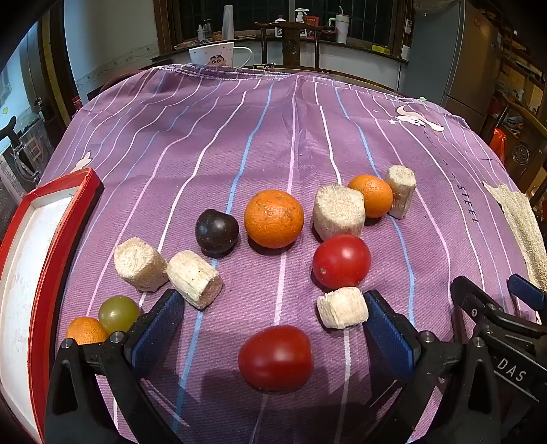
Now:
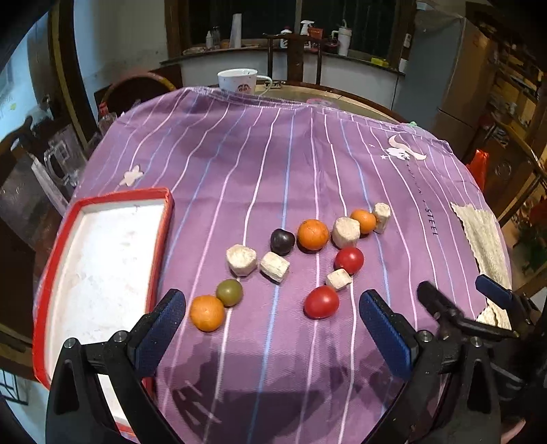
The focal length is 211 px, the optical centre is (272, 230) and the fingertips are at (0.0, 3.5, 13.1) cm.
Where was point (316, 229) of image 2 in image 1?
[274, 206]
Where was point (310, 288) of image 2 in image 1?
[261, 323]
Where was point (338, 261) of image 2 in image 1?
[318, 263]
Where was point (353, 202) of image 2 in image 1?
[353, 170]
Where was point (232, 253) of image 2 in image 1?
[122, 252]
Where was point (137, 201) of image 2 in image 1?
[71, 189]
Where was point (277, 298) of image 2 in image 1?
[197, 337]
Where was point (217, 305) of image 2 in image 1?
[97, 336]
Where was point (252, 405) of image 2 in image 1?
out of view
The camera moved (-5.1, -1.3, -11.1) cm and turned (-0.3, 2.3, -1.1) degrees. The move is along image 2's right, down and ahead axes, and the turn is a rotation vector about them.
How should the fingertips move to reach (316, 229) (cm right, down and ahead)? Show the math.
Same point in image 1: (274, 206)
Lens distortion: small
Without the rotation = (274, 206) rotated by (0.3, -2.3, 1.1) degrees = (266, 205)
Disparity in x = 266 - 316 = -50 px
Pixels from centre = 266 - 272 = -6 px
Depth = (focal length · move right - pixels from centre · move ahead) / disparity = (211 · (-5.1) - (-6) · (-11.1)) / (-50) = (-1076.1 - 66.6) / (-50) = -1142.7 / (-50) = 22.9 cm
Right of the camera = (x - centre x) · depth / focal length = (316 - 272) · 22.9 / 211 = 4.8 cm
Down from the camera = (y - centre y) · depth / focal length = (229 - 230) · 22.9 / 211 = -0.1 cm
Offset = (right, down, depth) - fingertips = (4.8, -0.1, 22.9) - (0.0, 3.5, 13.1) = (4.8, -3.6, 9.8) cm
Between the fingers? no
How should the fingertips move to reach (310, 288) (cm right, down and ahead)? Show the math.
Same point in image 1: (261, 323)
Lens distortion: small
Without the rotation = (261, 323) rotated by (0.3, -2.3, 1.1) degrees = (251, 322)
Disparity in x = 251 - 310 = -59 px
Pixels from centre = 251 - 272 = -21 px
Depth = (focal length · move right - pixels from centre · move ahead) / disparity = (211 · (-5.1) - (-21) · (-11.1)) / (-59) = (-1076.1 - 233.1) / (-59) = -1309.2 / (-59) = 22.2 cm
Right of the camera ≈ 4.2 cm
Down from the camera ≈ 6.3 cm
Offset = (right, down, depth) - fingertips = (4.2, 6.3, 22.2) - (0.0, 3.5, 13.1) = (4.2, 2.8, 9.1) cm
Between the fingers? no
